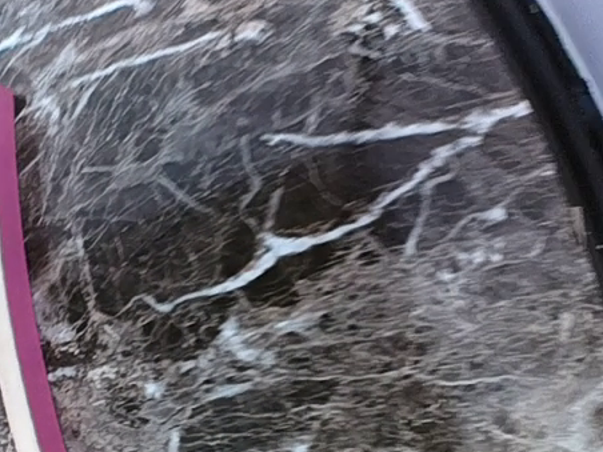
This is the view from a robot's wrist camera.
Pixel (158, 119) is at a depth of 198 mm.
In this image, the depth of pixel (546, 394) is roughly 161 mm.
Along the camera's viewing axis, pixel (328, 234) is 181 mm out.
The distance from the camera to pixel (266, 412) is 170 mm.
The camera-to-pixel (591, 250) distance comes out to 171 mm.
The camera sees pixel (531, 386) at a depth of 162 mm.
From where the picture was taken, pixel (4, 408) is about 180 mm away.
